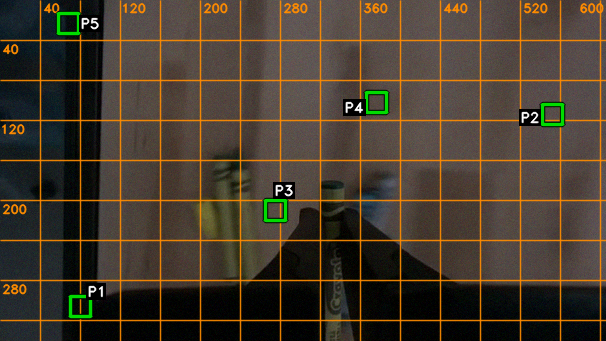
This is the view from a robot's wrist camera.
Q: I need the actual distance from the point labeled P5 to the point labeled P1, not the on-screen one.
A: ~16.4cm
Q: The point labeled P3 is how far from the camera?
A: ~17.0cm
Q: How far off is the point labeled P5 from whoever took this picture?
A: ~17.1cm
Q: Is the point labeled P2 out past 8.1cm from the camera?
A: yep
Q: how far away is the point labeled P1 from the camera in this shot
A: ~18.2cm
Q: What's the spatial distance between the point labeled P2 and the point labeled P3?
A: ~15.3cm
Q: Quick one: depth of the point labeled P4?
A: ~16.2cm
